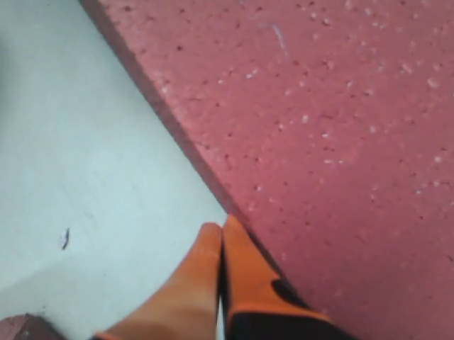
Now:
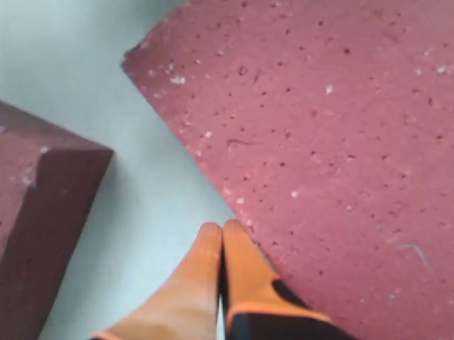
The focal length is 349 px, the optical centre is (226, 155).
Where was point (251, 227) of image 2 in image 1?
moved
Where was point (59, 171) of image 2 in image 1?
out of view
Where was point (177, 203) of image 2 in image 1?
[43, 65]
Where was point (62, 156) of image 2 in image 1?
out of view
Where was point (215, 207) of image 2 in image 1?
[83, 70]
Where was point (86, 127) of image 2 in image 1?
out of view
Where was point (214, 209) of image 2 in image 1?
[83, 73]
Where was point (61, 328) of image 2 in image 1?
out of view
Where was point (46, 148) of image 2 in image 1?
out of view
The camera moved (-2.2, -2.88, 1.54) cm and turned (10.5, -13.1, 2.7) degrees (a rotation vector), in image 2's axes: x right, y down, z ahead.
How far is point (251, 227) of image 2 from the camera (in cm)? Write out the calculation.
In image 1: it moved, so can't triangulate
Depth by eye ≈ 10.3 cm
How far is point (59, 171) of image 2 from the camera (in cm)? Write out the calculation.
In image 1: out of view, so can't triangulate
Depth by eye ≈ 13.2 cm
